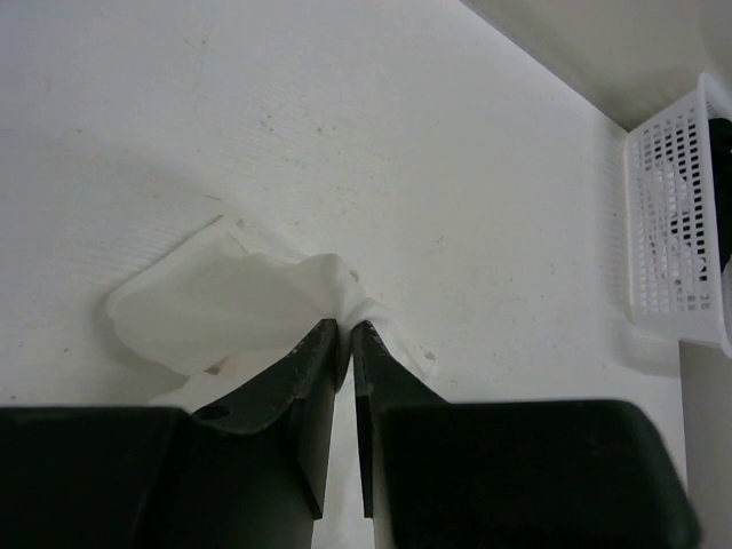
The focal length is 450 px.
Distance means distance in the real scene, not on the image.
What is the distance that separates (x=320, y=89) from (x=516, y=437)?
33.2 cm

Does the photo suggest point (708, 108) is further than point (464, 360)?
Yes

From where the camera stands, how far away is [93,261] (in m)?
0.229

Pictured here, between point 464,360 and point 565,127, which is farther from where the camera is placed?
point 565,127

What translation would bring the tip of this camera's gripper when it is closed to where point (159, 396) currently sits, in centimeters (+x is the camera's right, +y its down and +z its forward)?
(-10.3, 4.6, 9.1)

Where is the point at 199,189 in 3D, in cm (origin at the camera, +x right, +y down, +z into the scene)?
(-9.4, -5.5, 26.5)

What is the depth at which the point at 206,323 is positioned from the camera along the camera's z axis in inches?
9.97

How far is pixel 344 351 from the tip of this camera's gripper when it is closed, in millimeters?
12

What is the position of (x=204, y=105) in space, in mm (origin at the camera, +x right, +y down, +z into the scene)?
(-94, -108, 272)

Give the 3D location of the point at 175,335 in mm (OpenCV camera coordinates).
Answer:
(-100, 30, 245)

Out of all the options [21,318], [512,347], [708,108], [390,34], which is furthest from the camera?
[708,108]

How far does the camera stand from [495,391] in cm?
40.0

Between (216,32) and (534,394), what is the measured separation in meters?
0.405

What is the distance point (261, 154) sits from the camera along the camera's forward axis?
0.291m

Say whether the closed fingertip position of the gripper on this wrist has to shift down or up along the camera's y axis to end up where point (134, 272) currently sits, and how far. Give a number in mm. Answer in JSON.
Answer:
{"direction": "up", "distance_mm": 21}

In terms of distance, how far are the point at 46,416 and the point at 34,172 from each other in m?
0.239

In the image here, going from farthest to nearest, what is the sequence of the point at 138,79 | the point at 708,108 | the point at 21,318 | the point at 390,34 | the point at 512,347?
the point at 708,108, the point at 512,347, the point at 390,34, the point at 138,79, the point at 21,318

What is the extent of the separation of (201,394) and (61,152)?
14.7cm

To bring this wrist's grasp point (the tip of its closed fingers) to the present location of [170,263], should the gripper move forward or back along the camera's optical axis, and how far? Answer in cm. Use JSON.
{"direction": "forward", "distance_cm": 10.2}

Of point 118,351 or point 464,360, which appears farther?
point 464,360

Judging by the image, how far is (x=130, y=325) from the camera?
23.6 cm

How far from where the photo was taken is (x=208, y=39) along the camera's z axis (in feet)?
0.913

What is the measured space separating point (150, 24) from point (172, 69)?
0.088 feet

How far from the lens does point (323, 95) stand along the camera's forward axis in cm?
32.6

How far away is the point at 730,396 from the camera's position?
64.1 cm

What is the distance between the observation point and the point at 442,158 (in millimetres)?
393

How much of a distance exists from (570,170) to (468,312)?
0.257 m
